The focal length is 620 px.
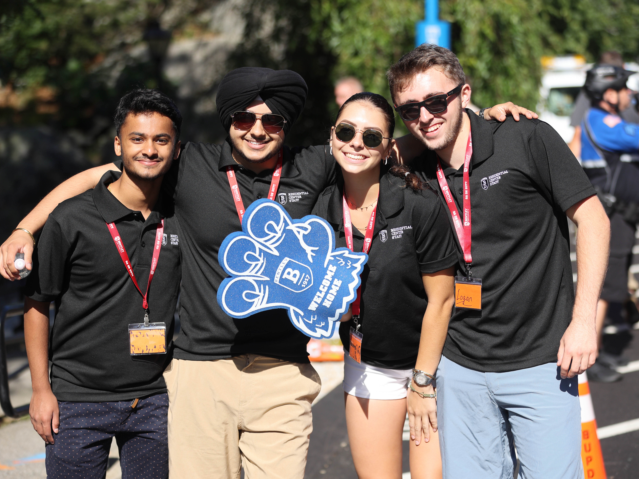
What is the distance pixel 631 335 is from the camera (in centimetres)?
593

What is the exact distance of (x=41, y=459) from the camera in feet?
13.0

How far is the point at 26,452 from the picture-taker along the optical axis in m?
4.06

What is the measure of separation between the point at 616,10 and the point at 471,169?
20.3 m

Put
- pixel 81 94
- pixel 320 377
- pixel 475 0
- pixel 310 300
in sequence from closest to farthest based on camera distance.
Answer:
1. pixel 310 300
2. pixel 320 377
3. pixel 475 0
4. pixel 81 94

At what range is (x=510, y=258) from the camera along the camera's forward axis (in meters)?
2.47

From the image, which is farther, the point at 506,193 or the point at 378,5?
the point at 378,5

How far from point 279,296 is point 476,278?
2.62 ft

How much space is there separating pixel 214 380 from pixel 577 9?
57.1 ft

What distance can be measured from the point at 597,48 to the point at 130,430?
20.1 meters

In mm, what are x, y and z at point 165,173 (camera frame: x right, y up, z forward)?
(-657, 281, 2654)

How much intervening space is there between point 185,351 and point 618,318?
512cm

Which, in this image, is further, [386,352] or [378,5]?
[378,5]

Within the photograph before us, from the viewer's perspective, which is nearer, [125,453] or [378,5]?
[125,453]

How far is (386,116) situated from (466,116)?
14.3 inches

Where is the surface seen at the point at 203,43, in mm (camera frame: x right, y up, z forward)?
(-3298, 5573, 17609)

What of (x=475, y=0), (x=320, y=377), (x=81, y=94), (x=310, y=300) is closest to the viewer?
(x=310, y=300)

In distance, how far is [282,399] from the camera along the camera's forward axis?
2563 mm

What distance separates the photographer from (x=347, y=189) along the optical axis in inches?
102

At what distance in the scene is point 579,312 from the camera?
2.36m

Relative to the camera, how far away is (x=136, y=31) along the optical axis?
57.6ft

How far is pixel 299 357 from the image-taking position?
2.64 m

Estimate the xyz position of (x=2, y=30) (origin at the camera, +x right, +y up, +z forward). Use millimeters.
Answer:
(-3184, 2104, 6276)
